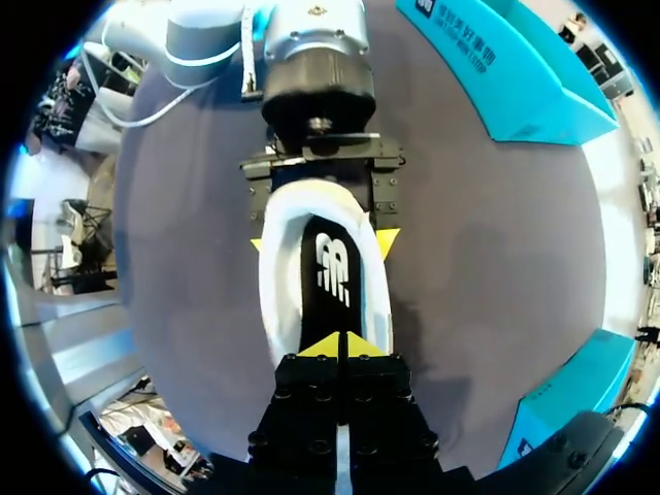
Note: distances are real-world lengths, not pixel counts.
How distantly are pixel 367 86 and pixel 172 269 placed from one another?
0.977 ft

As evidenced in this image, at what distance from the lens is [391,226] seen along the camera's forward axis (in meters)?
0.173

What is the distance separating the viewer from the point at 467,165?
0.211 meters

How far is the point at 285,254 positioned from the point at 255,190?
0.059 metres

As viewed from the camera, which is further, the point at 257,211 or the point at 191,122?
the point at 191,122

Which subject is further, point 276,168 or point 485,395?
point 485,395

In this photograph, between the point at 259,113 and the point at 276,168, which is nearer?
the point at 276,168

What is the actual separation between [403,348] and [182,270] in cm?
28.7

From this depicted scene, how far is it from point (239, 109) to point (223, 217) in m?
0.150

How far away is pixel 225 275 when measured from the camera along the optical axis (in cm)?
22.1

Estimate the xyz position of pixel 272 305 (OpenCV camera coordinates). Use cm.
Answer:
(-4.8, 3.5, 13.6)

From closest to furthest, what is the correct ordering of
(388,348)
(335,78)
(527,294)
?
(335,78) < (388,348) < (527,294)

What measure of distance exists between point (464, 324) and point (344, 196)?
0.204 metres

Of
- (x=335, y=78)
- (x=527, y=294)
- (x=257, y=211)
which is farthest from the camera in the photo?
(x=527, y=294)

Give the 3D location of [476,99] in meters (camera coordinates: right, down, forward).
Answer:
(0.177, -0.207, 0.195)

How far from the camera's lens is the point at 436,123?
211mm

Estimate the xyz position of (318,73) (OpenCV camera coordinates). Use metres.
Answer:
(-0.013, -0.088, 0.079)

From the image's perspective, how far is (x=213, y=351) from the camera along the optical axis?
22.3 cm

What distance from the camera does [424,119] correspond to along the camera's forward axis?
0.212 meters

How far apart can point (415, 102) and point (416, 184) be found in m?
0.114

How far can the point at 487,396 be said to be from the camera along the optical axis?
0.699ft

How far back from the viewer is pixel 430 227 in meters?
0.214

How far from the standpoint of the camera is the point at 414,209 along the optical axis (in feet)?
0.703
